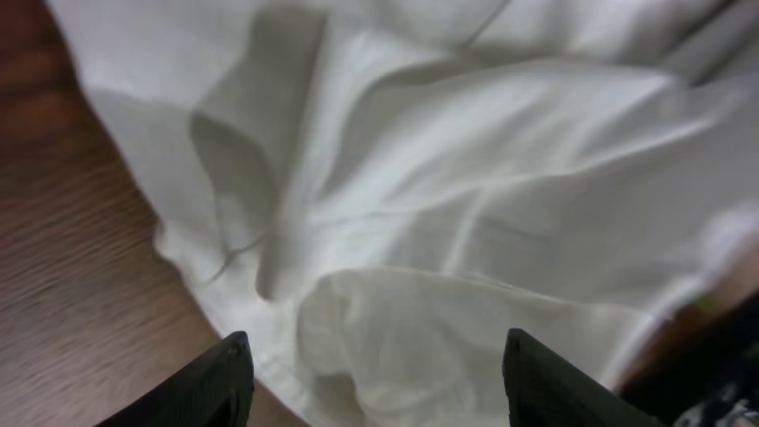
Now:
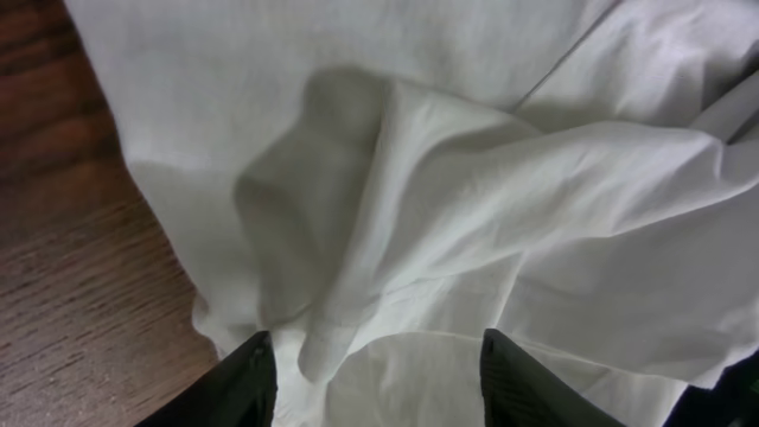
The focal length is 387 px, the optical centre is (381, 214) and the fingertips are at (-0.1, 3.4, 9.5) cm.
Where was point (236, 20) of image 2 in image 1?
out of view
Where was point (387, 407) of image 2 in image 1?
[352, 342]
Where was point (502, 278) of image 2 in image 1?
[458, 215]
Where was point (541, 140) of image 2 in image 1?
[480, 74]
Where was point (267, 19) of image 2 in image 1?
out of view
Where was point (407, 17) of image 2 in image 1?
out of view
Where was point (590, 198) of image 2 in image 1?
[539, 133]
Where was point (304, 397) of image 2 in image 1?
[272, 331]
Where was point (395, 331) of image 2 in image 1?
[354, 263]
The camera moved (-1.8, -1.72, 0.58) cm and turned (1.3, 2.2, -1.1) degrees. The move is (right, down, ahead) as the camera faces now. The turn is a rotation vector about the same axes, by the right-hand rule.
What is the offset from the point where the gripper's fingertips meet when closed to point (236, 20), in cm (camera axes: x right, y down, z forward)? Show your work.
Match in image 1: out of view, so can't triangulate
Depth ≈ 8.1 cm
Right of the camera = (x − centre x) × depth ÷ focal length = (236 − 381) × 8.1 ÷ 387 = -3.0 cm
Down from the camera = (y − centre y) × depth ÷ focal length = (20 − 214) × 8.1 ÷ 387 = -4.1 cm
From the fingertips = (right, down, depth) − fingertips = (-3.0, -4.1, 8.1) − (-0.1, 3.4, 9.5) = (-2.9, -7.5, -1.4) cm
Between the fingers? no
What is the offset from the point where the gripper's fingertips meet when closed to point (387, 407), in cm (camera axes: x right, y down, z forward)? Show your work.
Match in image 1: (352, 342)
Lens distortion: small
Corrected for the turn = (352, 342) rotated by (-1.3, -2.2, 1.1) degrees = (334, 352)
Parallax in y = 352 − 407 = -55 px
Pixels from centre = 352 − 214 = 138 px
Depth = (focal length × move down − pixels from centre × move ahead) ÷ parallax = (387 × (-1.72) − 138 × 0.58) ÷ (-55) = (-665.64 − 80.04) ÷ (-55) = -745.68 ÷ (-55) = 13.6 cm
Right of the camera = (x − centre x) × depth ÷ focal length = (387 − 381) × 13.6 ÷ 387 = 0.2 cm
Down from the camera = (y − centre y) × depth ÷ focal length = (407 − 214) × 13.6 ÷ 387 = 6.8 cm
From the fingertips = (right, down, depth) − fingertips = (0.2, 6.8, 13.6) − (-0.1, 3.4, 9.5) = (0.3, 3.4, 4.1) cm
Between the fingers? no
